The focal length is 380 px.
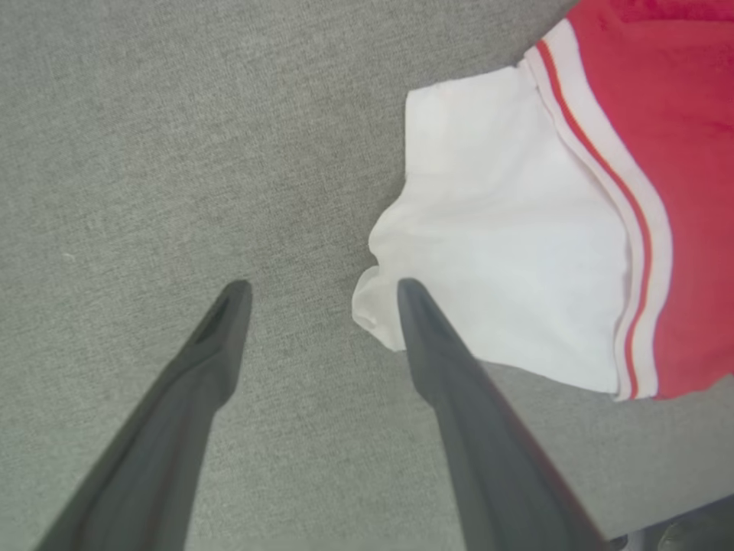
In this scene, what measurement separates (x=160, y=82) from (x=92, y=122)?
0.121 feet

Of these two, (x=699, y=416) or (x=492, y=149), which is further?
(x=699, y=416)

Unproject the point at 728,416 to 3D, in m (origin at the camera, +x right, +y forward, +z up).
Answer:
(0.183, 0.193, -0.072)

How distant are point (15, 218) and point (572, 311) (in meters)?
0.259

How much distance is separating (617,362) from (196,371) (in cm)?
18.0

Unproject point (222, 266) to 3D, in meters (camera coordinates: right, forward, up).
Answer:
(-0.064, 0.162, 0.004)

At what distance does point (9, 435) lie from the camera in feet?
0.559

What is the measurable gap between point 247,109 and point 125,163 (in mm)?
61

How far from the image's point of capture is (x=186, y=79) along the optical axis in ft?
0.510

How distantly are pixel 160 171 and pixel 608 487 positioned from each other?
10.52 inches

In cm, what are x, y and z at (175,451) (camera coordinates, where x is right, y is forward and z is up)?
(-3.4, 6.4, -3.1)

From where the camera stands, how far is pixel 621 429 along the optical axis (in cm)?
18.8

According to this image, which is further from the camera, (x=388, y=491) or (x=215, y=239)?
(x=388, y=491)

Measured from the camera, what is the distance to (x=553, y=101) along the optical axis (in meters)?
0.157

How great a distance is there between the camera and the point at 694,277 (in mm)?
164

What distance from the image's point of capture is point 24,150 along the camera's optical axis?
0.515 ft

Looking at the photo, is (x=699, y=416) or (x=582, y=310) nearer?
(x=582, y=310)

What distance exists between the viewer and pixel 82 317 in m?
0.163

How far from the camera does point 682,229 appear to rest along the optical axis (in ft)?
0.531

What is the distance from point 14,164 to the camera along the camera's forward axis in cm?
15.8

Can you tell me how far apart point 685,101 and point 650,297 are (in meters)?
0.082
